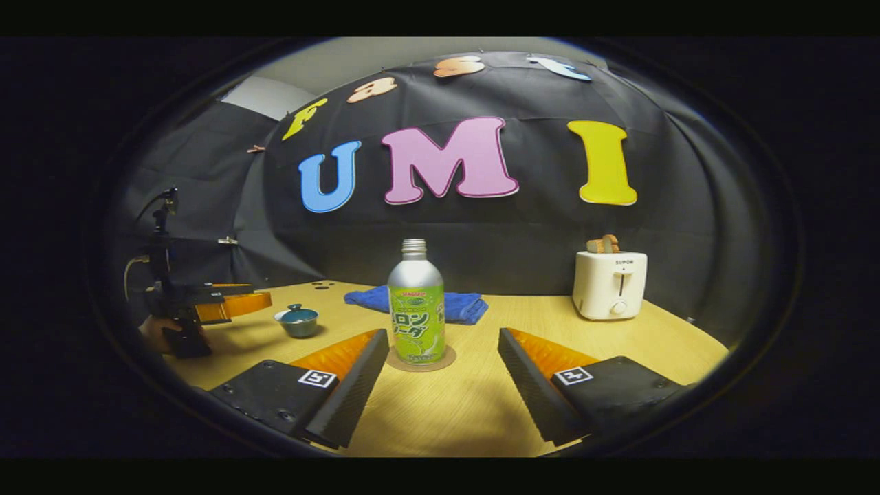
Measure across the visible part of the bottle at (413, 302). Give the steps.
True size ≈ 6.7 cm
Endpoints: (389, 304), (444, 300)
Apparent size = sqrt((444 - 389)^2 + (304 - 300)^2) = 55 px
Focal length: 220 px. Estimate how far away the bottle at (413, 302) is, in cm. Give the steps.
Depth = focal length * true size / apparent size = 220 * 6.7 / 55 = 26.8 cm
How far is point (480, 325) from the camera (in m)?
0.410
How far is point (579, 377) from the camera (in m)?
0.069
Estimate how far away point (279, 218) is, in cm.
78.8
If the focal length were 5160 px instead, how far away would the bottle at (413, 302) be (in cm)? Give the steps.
Depth = focal length * true size / apparent size = 5160 * 6.7 / 55 = 628.6 cm
